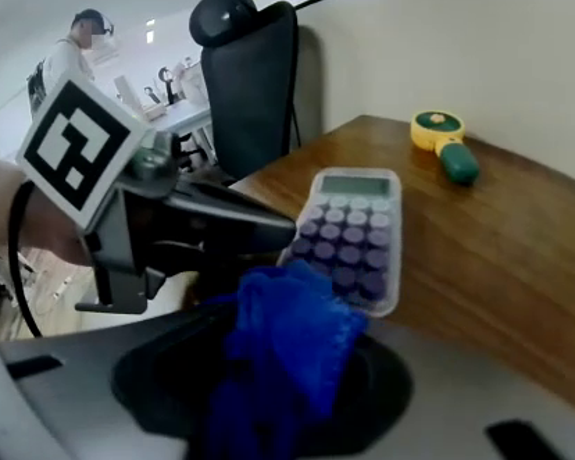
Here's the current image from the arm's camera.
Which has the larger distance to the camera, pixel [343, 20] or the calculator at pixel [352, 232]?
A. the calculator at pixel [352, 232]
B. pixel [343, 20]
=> B
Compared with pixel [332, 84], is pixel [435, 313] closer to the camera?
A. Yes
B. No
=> A
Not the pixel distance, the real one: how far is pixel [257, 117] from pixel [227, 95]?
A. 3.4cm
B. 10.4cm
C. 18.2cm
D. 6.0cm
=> C
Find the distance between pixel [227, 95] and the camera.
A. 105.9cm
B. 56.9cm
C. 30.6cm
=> B
